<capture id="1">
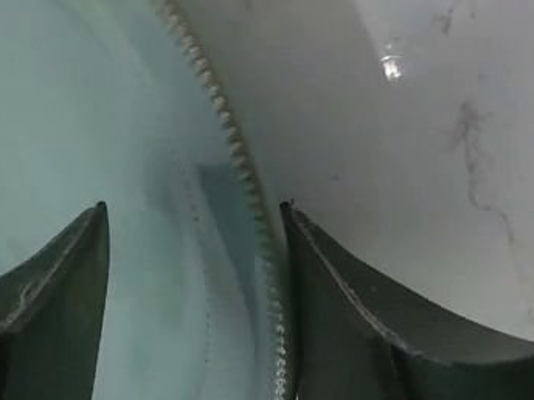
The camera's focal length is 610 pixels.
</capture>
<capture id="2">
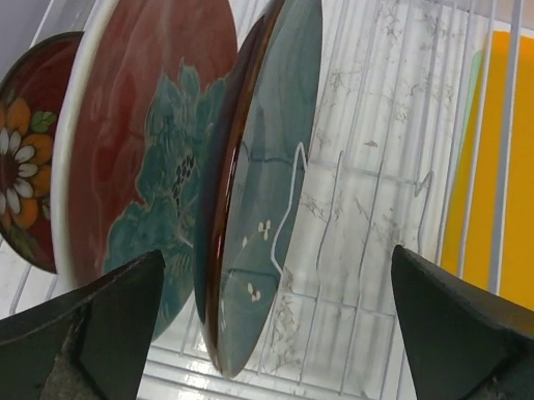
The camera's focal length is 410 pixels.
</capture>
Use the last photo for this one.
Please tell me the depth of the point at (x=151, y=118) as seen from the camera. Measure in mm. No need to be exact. Roughly 220 millimetres.
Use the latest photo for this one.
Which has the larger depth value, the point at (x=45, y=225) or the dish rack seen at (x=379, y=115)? It would be the dish rack seen at (x=379, y=115).
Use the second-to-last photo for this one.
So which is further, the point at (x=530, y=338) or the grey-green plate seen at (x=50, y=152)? The more distant is the grey-green plate seen at (x=50, y=152).
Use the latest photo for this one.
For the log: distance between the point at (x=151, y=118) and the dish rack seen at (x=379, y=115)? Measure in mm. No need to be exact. They're about 227 millimetres apart.
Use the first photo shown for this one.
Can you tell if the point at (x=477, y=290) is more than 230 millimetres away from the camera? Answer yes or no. no
